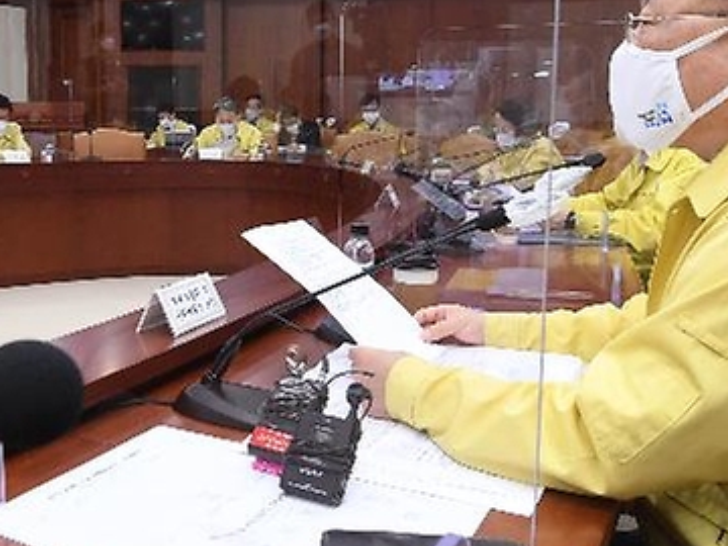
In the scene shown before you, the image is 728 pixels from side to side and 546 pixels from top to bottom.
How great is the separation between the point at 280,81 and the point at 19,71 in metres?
1.19

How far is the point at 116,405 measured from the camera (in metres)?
1.24

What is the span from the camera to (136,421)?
1187mm

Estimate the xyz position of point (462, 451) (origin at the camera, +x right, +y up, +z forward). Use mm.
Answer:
(109, -205, 1058)

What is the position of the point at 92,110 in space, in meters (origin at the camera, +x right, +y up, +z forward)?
(-1.25, 0.74, 3.99)

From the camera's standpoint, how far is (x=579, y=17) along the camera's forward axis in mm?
3344

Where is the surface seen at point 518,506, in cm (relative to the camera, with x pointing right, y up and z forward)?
(16, -25, 98)

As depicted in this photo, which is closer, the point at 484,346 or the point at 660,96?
the point at 660,96

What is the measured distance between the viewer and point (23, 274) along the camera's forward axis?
5.49 m

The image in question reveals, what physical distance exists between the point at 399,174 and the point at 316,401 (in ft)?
7.26

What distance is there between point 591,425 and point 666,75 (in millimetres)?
434

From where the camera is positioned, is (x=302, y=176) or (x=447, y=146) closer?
(x=447, y=146)

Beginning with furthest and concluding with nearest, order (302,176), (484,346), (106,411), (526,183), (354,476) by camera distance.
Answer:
1. (302,176)
2. (526,183)
3. (484,346)
4. (106,411)
5. (354,476)

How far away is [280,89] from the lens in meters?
4.22

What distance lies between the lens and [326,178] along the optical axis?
4334 mm

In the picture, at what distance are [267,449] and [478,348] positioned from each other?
1.82 feet

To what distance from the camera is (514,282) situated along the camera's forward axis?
217 cm

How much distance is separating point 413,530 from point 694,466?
27 centimetres

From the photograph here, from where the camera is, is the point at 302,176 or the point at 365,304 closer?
the point at 365,304

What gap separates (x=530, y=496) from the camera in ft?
3.29

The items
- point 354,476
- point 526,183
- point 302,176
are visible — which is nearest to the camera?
point 354,476

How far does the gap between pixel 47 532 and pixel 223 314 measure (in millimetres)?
699

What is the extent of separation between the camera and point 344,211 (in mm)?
3321
